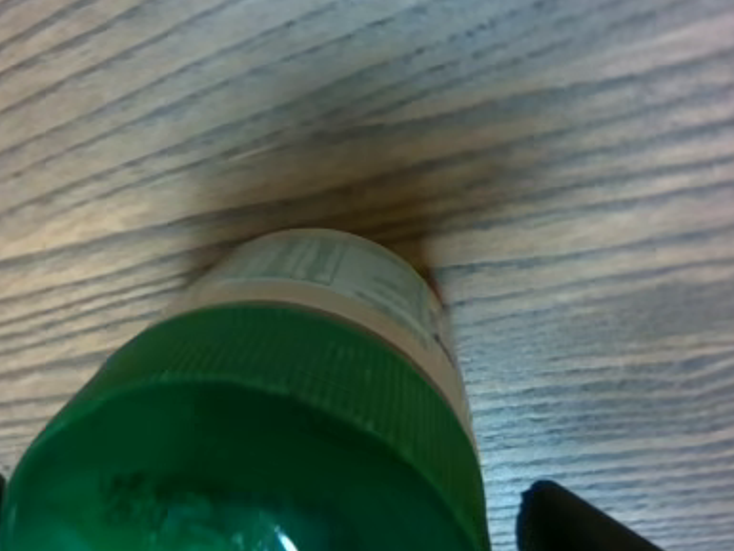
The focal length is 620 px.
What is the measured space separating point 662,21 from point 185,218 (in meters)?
0.112

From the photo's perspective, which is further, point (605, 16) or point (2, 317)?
point (2, 317)

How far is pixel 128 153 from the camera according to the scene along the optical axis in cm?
14.6

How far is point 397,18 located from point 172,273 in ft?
0.264

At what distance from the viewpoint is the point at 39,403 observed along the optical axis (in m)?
0.166

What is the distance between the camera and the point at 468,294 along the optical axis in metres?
0.151

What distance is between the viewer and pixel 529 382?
0.156 metres

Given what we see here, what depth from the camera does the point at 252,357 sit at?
0.233ft

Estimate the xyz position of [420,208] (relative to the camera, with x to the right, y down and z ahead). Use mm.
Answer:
(12, -15, 146)

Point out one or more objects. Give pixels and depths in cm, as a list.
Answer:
- green cap (250, 487): 6.9 cm

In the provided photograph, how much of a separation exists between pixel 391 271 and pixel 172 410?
0.220 feet

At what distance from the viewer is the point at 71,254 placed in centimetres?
15.3

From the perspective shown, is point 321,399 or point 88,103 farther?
point 88,103

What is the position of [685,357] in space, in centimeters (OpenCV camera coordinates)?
(7.3, 1.9, 15.3)

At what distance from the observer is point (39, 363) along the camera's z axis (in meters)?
0.162

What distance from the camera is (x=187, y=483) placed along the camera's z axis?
0.228ft

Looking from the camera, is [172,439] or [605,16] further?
[605,16]

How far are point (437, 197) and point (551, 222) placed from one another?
26 millimetres
